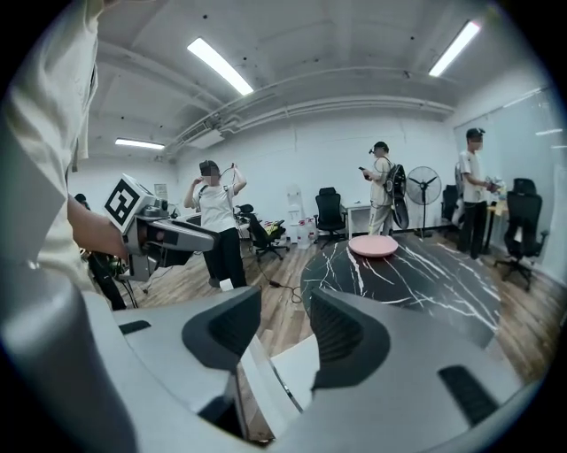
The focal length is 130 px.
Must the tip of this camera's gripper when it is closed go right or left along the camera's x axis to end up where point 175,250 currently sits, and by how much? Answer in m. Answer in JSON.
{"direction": "left", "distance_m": 0.162}

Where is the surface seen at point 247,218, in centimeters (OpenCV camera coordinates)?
(-53.4, -6.4, 186.3)

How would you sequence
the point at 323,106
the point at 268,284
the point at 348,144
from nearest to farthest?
the point at 268,284
the point at 323,106
the point at 348,144

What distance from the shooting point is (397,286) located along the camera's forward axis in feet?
1.100

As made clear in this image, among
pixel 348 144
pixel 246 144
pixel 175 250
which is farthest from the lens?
pixel 246 144

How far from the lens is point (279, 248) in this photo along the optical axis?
8.315 feet

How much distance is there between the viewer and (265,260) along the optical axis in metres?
2.234

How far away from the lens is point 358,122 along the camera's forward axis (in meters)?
2.178

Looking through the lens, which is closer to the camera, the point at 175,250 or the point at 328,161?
the point at 175,250

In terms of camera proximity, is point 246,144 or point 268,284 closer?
point 268,284

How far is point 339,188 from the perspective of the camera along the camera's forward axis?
2557 millimetres

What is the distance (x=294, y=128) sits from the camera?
259.3cm

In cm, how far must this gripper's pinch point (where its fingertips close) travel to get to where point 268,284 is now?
164.1

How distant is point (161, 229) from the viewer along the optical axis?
14.9cm

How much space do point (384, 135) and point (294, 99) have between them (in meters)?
2.026

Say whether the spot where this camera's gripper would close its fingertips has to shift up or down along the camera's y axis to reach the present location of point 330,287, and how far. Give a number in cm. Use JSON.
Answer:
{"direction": "down", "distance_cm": 16.5}

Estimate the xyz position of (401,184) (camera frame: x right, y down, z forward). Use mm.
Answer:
(1607, -539, 1463)

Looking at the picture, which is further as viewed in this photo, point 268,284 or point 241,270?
point 268,284

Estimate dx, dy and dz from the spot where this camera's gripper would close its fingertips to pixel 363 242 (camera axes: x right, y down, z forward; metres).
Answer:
(0.417, 0.049, 0.531)

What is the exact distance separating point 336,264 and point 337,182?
239.4 cm

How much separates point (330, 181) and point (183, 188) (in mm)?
4545

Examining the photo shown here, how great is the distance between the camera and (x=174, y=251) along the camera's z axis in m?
0.170

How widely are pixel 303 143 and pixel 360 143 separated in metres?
1.176

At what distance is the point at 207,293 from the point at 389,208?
2727 millimetres

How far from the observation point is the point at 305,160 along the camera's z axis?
2.655 meters

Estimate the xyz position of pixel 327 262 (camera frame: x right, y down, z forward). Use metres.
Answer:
(0.194, 0.179, 0.586)

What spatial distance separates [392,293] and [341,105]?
2.987m
